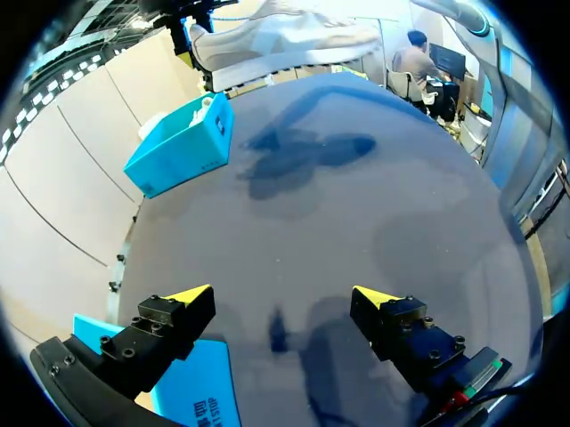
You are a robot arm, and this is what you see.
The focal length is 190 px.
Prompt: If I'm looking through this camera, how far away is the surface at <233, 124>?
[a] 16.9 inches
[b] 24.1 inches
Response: b

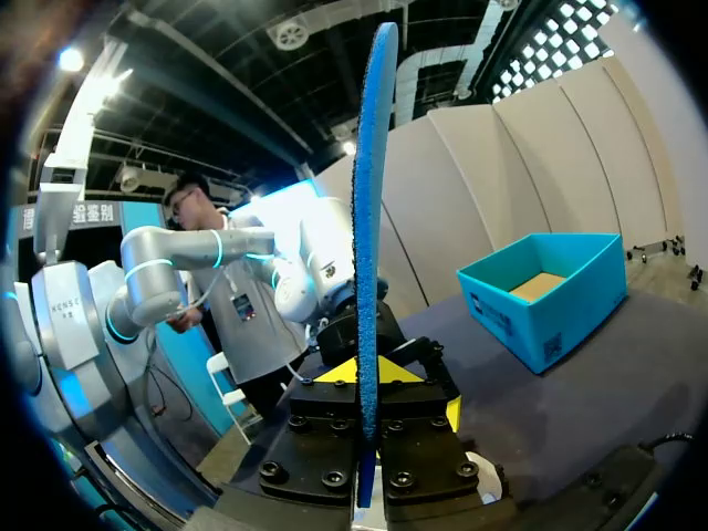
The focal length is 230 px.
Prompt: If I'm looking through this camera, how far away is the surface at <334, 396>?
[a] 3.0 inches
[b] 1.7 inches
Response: a

